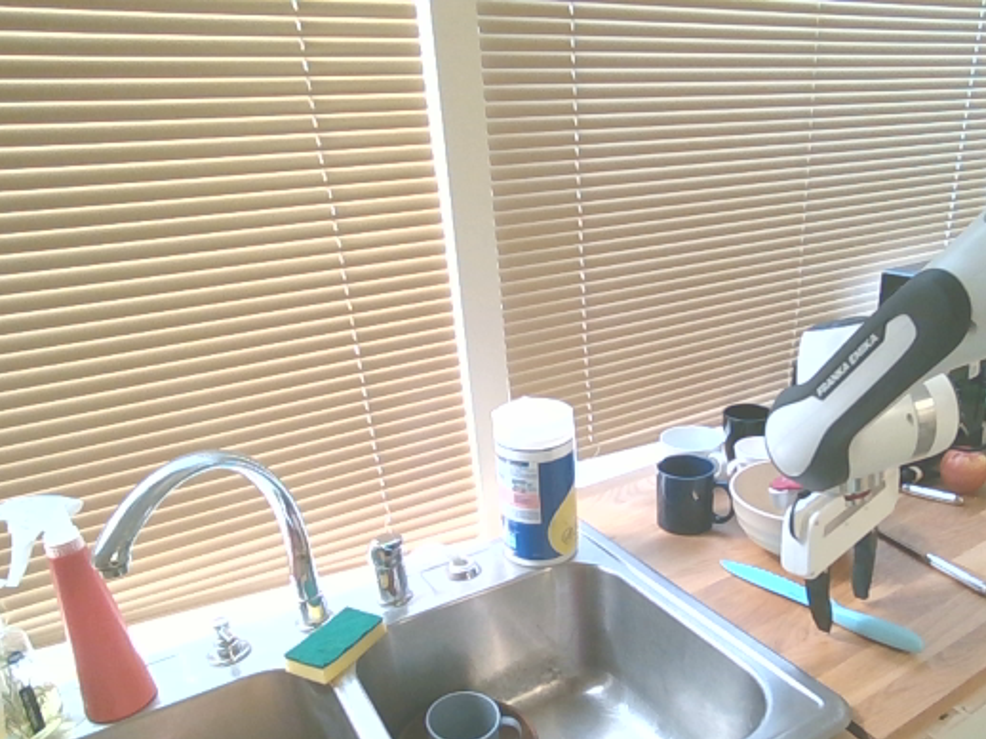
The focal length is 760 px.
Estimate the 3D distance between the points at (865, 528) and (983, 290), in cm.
40.1
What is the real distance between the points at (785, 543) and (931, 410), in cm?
20.2
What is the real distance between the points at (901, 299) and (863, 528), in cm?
37.3
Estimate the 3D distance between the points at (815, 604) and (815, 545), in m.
0.101
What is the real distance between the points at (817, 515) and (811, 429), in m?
0.161
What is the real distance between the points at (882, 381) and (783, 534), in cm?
26.0
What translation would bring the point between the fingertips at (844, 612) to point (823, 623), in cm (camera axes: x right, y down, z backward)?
-3.7, 0.6, 3.5
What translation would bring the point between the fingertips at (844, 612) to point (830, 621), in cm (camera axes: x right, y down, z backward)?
-3.1, 0.2, 4.2
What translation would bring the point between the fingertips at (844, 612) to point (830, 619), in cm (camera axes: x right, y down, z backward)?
-3.1, 0.0, 4.2
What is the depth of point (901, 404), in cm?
66.6
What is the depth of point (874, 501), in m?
0.858
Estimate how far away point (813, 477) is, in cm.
66.6
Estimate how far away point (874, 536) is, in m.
0.888
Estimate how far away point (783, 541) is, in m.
0.793
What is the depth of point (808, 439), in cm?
65.2
